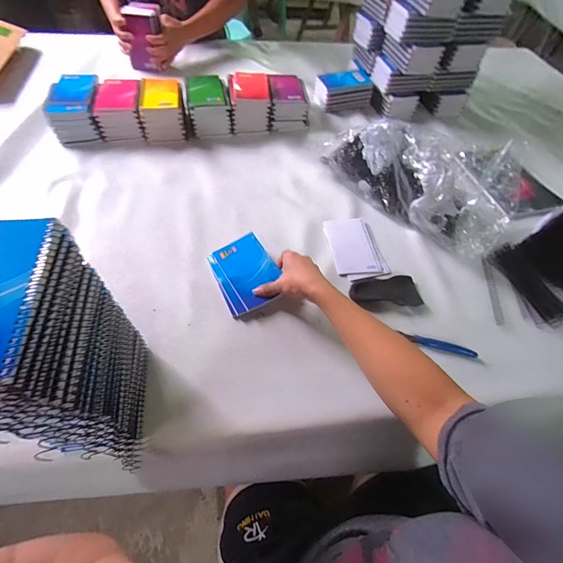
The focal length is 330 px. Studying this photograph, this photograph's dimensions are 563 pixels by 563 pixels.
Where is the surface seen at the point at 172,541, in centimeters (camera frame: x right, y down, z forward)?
(-32.1, 76.5, 93.5)

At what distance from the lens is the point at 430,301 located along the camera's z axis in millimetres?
560

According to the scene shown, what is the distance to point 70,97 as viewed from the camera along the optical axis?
0.684 meters

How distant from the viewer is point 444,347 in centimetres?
50.9

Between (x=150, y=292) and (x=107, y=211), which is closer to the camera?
(x=150, y=292)

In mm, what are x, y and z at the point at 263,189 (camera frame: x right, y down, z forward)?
(-41, -192, 686)

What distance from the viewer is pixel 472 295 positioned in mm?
577

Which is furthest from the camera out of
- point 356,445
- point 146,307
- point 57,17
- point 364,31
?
point 57,17

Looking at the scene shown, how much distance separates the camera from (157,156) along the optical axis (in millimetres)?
700

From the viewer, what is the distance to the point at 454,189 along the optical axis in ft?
1.909

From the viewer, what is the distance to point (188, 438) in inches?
15.96

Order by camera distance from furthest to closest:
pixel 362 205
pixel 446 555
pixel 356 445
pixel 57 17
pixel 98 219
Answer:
pixel 57 17, pixel 362 205, pixel 98 219, pixel 356 445, pixel 446 555

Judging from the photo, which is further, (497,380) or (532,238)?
(532,238)

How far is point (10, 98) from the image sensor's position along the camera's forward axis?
782 millimetres

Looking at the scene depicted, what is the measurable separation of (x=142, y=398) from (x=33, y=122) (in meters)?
0.688

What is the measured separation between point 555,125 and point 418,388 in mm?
1116

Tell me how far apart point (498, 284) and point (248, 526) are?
1.866 ft

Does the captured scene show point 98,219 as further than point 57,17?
No

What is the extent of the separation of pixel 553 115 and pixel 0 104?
1533 mm

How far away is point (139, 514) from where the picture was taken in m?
0.978

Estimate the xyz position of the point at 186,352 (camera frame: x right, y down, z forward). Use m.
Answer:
(-0.140, 0.104, 0.471)

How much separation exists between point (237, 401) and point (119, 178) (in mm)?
507
